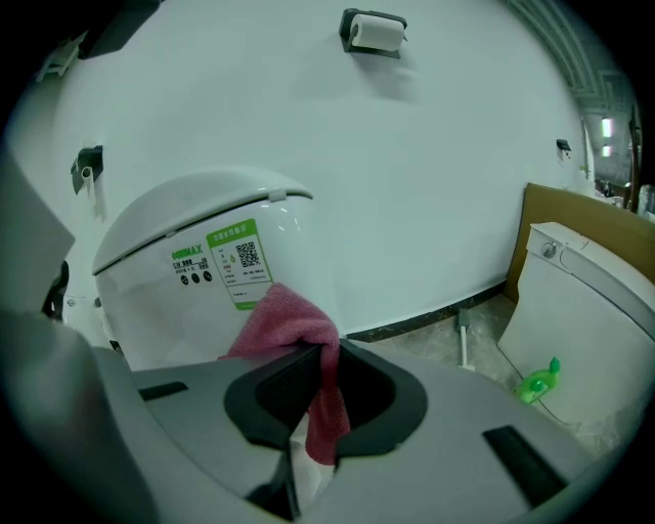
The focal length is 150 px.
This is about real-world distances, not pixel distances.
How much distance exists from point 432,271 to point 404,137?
0.444 meters

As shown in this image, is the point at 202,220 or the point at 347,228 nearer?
the point at 202,220

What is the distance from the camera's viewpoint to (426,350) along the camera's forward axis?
0.526m

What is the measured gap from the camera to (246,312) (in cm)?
12.3

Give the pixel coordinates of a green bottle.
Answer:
[537,385]

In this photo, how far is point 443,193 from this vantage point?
1.295 feet

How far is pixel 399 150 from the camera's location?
0.339m

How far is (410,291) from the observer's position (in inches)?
20.59

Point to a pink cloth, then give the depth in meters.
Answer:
(292, 322), 0.099 meters

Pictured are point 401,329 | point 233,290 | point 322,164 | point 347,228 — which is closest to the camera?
point 233,290

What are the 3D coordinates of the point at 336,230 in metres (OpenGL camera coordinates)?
(0.018, 0.089, -0.410)

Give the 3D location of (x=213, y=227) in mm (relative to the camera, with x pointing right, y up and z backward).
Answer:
(-90, 28, -102)

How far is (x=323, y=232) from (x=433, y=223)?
1.143 ft

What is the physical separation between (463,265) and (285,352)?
71.4cm

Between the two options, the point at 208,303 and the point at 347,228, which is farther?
the point at 347,228

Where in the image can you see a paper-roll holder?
[374, 31]

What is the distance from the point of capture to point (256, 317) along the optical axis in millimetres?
103

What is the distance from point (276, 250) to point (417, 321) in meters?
0.679

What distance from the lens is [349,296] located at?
496 mm

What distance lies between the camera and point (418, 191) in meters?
0.388
